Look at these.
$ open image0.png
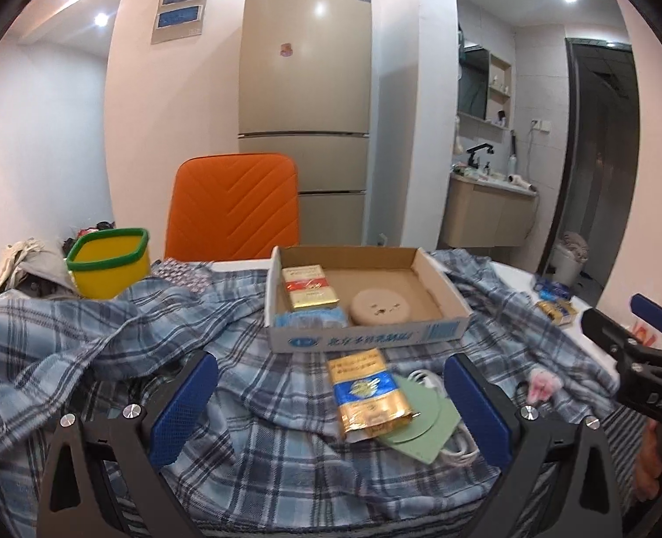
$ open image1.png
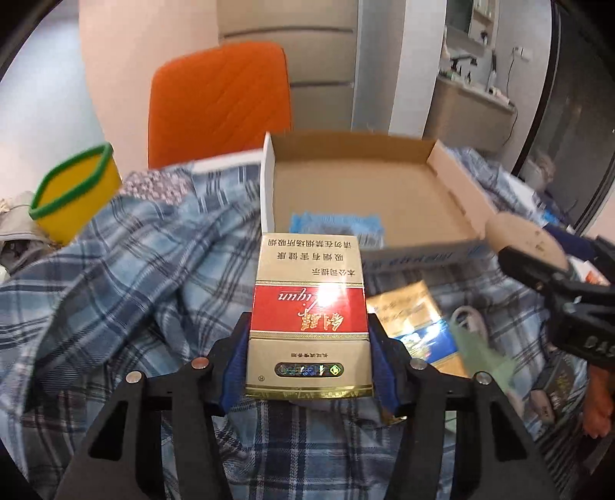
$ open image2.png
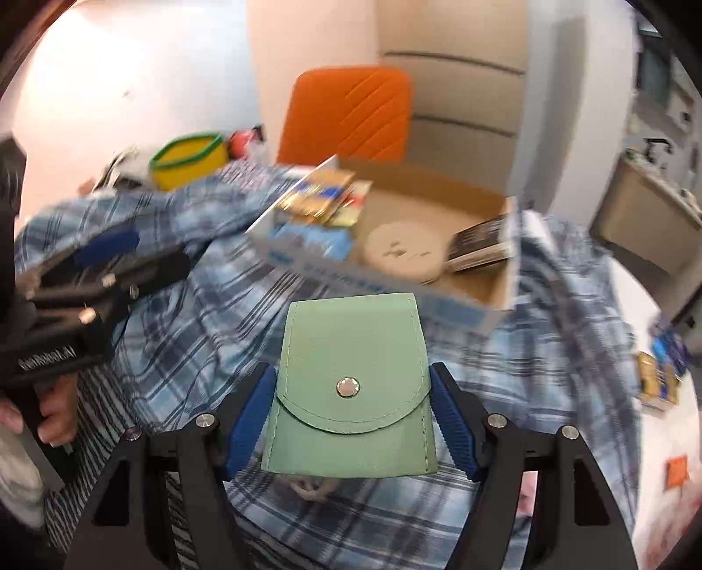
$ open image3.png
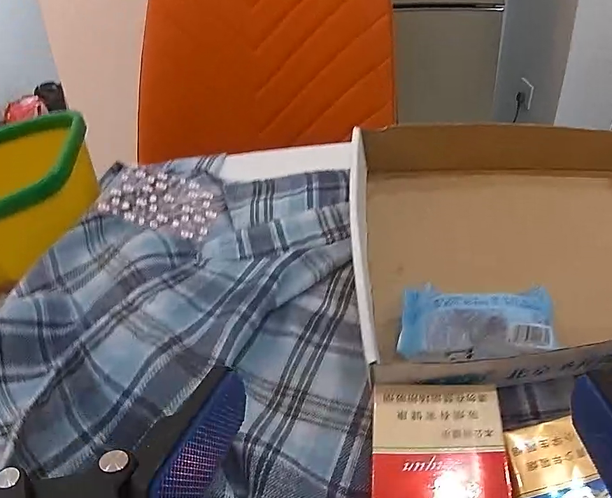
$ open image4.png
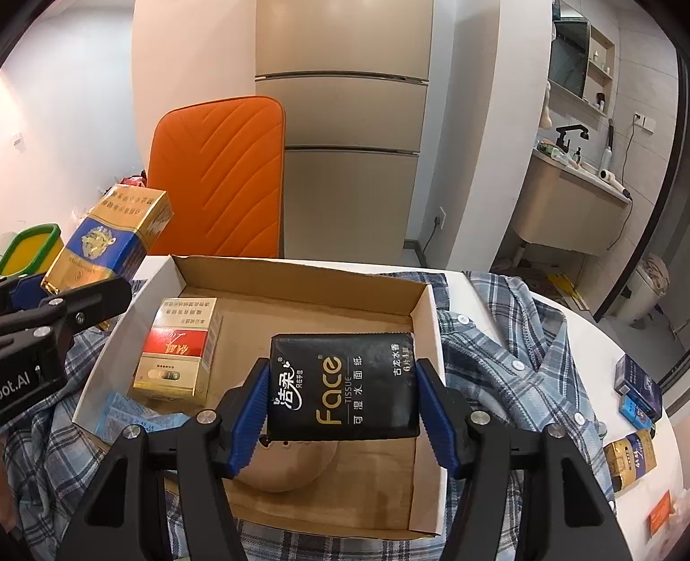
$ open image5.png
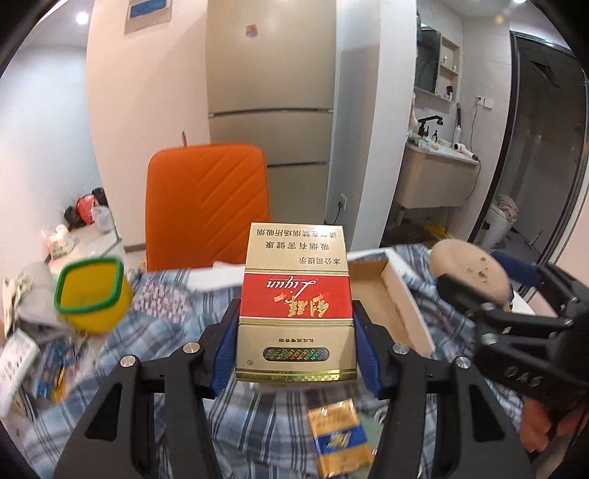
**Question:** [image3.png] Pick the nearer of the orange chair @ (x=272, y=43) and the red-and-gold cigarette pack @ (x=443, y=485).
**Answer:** For the orange chair @ (x=272, y=43) versus the red-and-gold cigarette pack @ (x=443, y=485), closer to the camera is the red-and-gold cigarette pack.

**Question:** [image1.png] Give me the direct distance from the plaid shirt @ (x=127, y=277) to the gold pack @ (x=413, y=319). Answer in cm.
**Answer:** From the plaid shirt @ (x=127, y=277) to the gold pack @ (x=413, y=319) it is 20.9 cm.

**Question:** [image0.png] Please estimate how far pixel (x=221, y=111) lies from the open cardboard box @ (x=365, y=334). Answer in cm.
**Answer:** A string stretched from pixel (x=221, y=111) to the open cardboard box @ (x=365, y=334) would measure 146.6 cm.

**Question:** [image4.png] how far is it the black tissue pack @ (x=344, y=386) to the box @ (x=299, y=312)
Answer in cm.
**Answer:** The distance from the black tissue pack @ (x=344, y=386) to the box @ (x=299, y=312) is 13.7 cm.

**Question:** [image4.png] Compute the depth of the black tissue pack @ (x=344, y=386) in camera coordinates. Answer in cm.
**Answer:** The image puts the black tissue pack @ (x=344, y=386) at a depth of 10.3 cm.

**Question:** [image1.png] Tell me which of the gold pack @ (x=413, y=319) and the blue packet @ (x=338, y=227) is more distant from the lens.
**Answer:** Of the gold pack @ (x=413, y=319) and the blue packet @ (x=338, y=227), the one with the larger depth is the blue packet.

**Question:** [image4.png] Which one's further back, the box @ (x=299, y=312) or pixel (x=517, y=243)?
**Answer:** For the box @ (x=299, y=312) versus pixel (x=517, y=243), the deeper object is pixel (x=517, y=243).

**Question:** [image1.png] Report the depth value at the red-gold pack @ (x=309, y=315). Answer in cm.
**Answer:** Along the camera's viewing axis, the red-gold pack @ (x=309, y=315) is 10.5 cm out.

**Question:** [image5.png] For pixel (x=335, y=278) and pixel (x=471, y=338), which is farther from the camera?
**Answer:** Between pixel (x=335, y=278) and pixel (x=471, y=338), the object deeper in the scene is pixel (x=471, y=338).

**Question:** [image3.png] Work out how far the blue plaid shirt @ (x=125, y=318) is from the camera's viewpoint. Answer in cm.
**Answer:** The blue plaid shirt @ (x=125, y=318) has a depth from the camera of 20.8 cm.

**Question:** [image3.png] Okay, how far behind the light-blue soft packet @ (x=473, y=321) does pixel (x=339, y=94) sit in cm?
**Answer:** From the viewpoint, pixel (x=339, y=94) is farther than the light-blue soft packet @ (x=473, y=321) by approximately 32.4 cm.

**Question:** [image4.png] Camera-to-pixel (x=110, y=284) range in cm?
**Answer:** The distance between the lens and pixel (x=110, y=284) is 9.3 cm.

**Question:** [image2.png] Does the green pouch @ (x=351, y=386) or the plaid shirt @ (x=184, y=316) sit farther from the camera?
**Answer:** Between the green pouch @ (x=351, y=386) and the plaid shirt @ (x=184, y=316), the greater distance from the camera belongs to the plaid shirt.

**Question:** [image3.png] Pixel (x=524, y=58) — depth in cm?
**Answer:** Pixel (x=524, y=58) is at a depth of 118.6 cm.

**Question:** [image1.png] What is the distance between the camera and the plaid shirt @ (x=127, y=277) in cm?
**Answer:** The z-distance from the camera to the plaid shirt @ (x=127, y=277) is 14.4 cm.

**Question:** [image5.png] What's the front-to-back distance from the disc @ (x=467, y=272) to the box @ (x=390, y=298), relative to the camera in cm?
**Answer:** The difference in camera distance, the box @ (x=390, y=298) minus the disc @ (x=467, y=272), is 22.6 cm.

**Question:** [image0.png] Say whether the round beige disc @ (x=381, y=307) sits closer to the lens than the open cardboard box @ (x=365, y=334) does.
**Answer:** No.

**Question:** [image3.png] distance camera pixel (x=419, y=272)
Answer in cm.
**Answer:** Along the camera's viewing axis, pixel (x=419, y=272) is 24.7 cm out.

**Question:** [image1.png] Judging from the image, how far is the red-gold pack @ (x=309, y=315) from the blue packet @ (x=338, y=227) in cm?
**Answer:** Measured point to point, the red-gold pack @ (x=309, y=315) and the blue packet @ (x=338, y=227) are 9.0 cm apart.

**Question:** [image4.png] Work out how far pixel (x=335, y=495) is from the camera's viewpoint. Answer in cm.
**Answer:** Along the camera's viewing axis, pixel (x=335, y=495) is 12.9 cm out.

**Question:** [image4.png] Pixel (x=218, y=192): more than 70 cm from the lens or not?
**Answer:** No.

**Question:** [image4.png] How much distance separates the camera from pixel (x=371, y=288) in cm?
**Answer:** The z-distance from the camera to pixel (x=371, y=288) is 22.3 cm.

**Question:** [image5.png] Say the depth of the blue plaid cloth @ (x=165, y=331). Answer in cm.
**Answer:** The distance from the camera to the blue plaid cloth @ (x=165, y=331) comes out to 26.4 cm.

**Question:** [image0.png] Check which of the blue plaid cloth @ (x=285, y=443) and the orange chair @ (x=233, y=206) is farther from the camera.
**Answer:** Given the blue plaid cloth @ (x=285, y=443) and the orange chair @ (x=233, y=206), the farther one from the lens is the orange chair.

